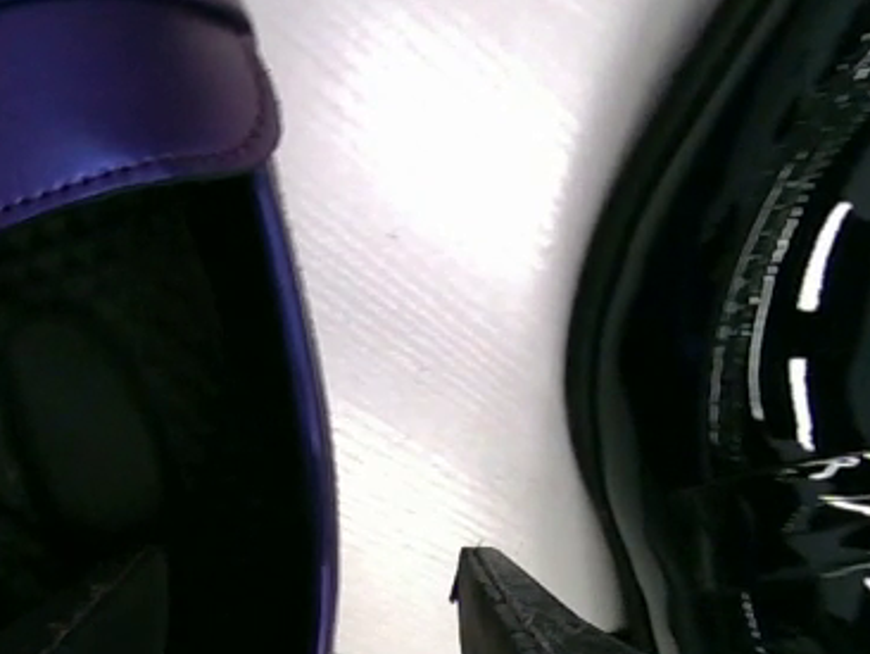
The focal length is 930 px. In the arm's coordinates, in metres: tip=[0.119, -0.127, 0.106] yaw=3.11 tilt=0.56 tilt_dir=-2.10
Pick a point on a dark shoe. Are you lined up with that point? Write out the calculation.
Dark shoe: at (802, 476)
Going straight down, the gripper lands at: (209, 379)
Gap right in the picture ≈ 0.139 m
Gap up in the picture ≈ -0.021 m
Picture right, in the arm's axes = (cos(yaw), sin(yaw)) = (cos(3.11), sin(3.11)) = (-1.000, 0.032)
Picture up, in the arm's axes = (-sin(yaw), cos(yaw)) = (-0.032, -1.000)
Move = gap right * picture right + gap up * picture up = 0.139 * (-1.000, 0.032) + (-0.021) * (-0.032, -1.000) = (-0.138, 0.025) m
Goal = tip + move = (0.119, -0.127) + (-0.138, 0.025) = (-0.019, -0.102) m
Length of the move = sqrt((-0.138)^2 + 0.025^2) = 0.140 m
Lined up (within 0.02 m)? 0.140 >= 0.02, so no
